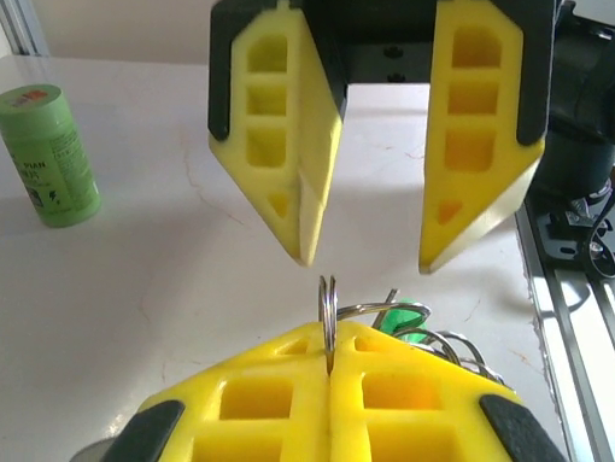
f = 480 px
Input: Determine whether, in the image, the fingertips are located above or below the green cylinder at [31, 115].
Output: below
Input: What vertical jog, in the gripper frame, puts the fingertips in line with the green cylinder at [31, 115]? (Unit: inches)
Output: 1.4 down
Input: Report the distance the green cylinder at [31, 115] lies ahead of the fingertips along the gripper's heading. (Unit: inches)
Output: 9.8
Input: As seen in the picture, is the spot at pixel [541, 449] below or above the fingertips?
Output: below
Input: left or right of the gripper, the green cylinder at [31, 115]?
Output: left
